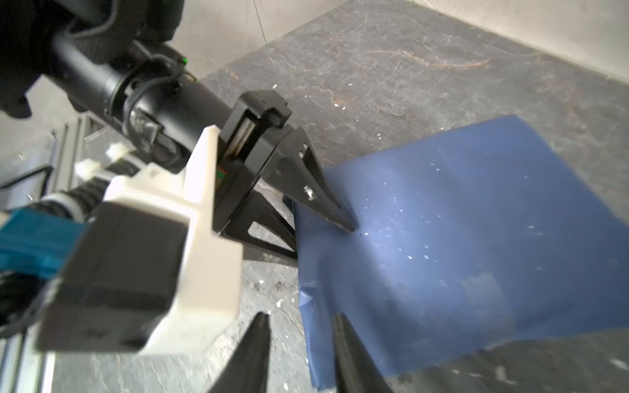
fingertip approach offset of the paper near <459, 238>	2.2 inches
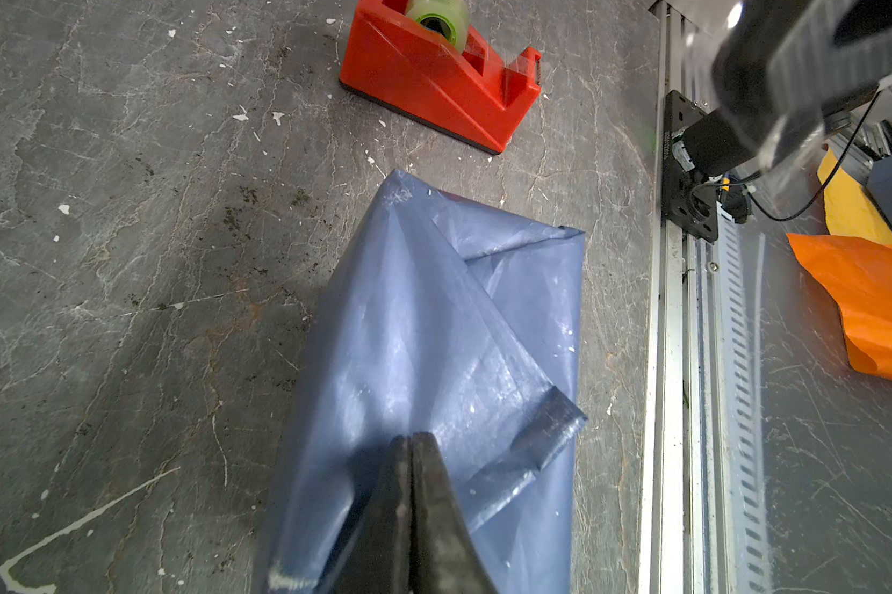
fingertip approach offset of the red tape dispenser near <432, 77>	9.2 inches
